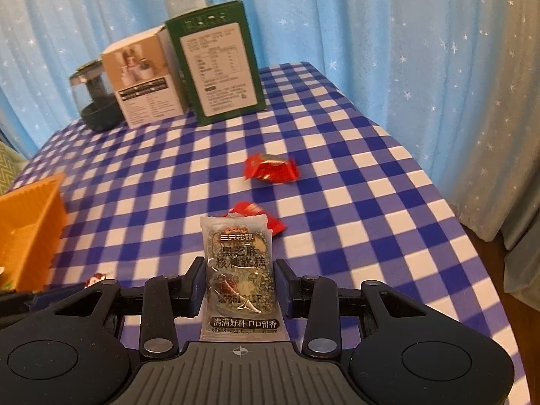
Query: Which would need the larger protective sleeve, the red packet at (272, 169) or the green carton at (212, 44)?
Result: the green carton
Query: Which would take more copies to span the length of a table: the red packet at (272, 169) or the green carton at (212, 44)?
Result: the red packet
